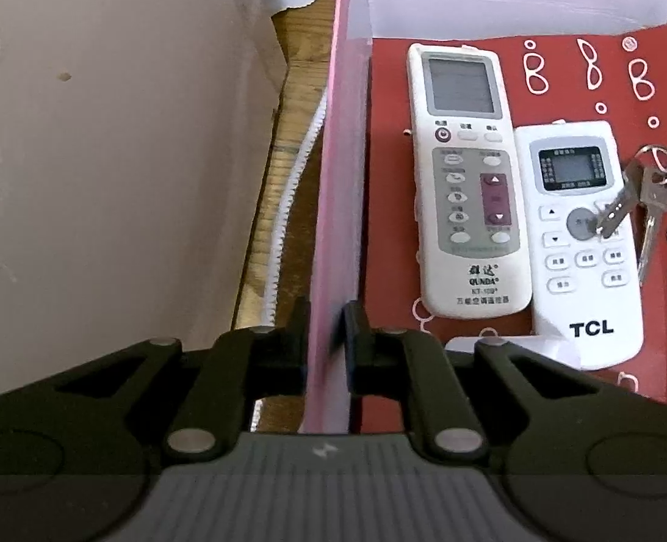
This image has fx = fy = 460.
**So how far away from us is the spot at pixel <127, 2> in this picture (mm)?**
Approximately 117 mm.

**Depth estimate for the spot at pixel <452, 261>, please. [mm]**
Approximately 199 mm.

**From this vantage point, how far off is the spot at pixel <542, 301> (mm)?**
Approximately 191 mm.

**which is deeper the spot at pixel <6, 38> or the spot at pixel <275, 300>**
The spot at pixel <275, 300>.

**How far are the spot at pixel <542, 301> and the spot at pixel <127, 2> from each other (mm)?**
Approximately 204 mm.

